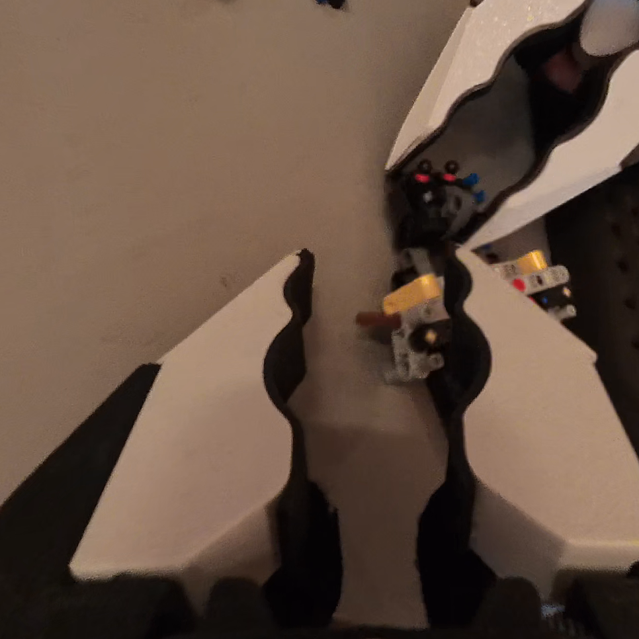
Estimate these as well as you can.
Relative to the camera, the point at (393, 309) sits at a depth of seven inches.
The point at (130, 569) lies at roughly three inches from the camera.
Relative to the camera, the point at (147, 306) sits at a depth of six inches.
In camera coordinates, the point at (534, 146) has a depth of eleven inches.
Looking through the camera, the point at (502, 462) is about three inches away.
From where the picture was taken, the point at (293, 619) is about six inches away.
